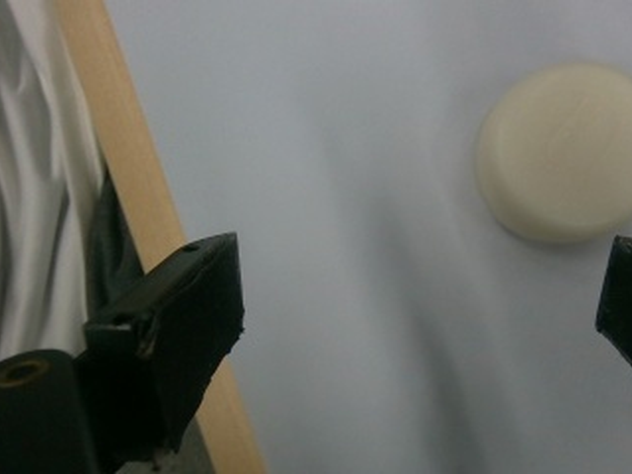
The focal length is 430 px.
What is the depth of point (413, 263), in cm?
18.8
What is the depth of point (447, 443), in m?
0.188
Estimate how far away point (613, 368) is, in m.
0.185
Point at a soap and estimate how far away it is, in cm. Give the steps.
Position in the image: (573, 137)
Edge pixels: (571, 64), (571, 241)
Size in pixels = 241 - 64 = 177 px
True size: about 6.3 cm
Distance = focal length * true size / size in pixels = 430 * 6.3 / 177 = 15.3 cm
